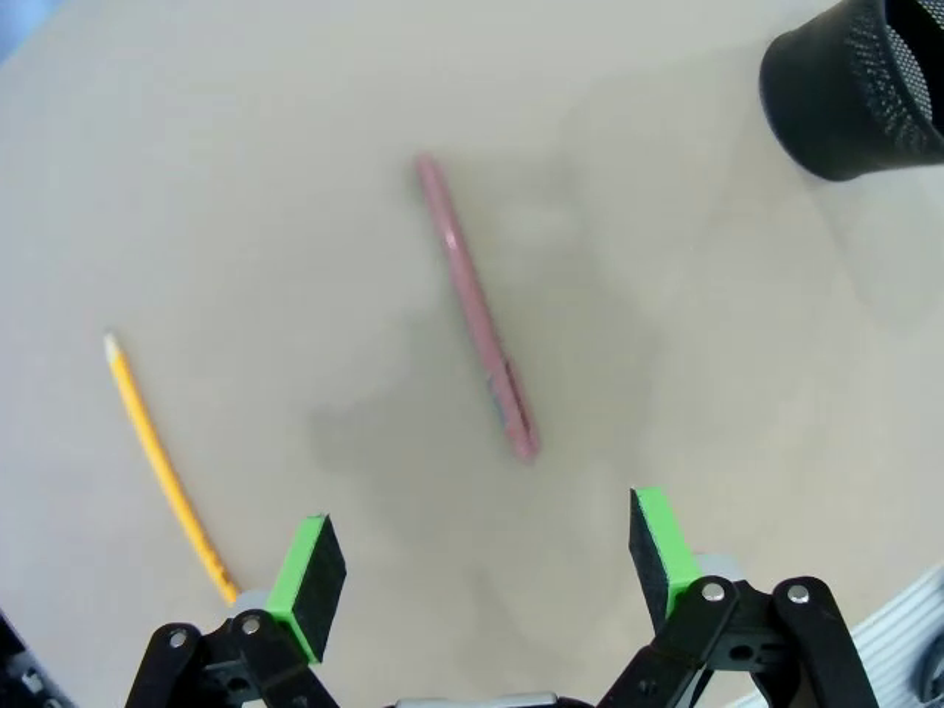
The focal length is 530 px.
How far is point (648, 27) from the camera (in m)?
0.21
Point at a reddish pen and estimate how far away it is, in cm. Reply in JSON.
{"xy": [503, 376], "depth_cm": 23.5}
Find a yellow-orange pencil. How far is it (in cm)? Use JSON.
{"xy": [120, 368], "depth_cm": 23.4}
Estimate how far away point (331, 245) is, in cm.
22.8
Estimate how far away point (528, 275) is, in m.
0.23
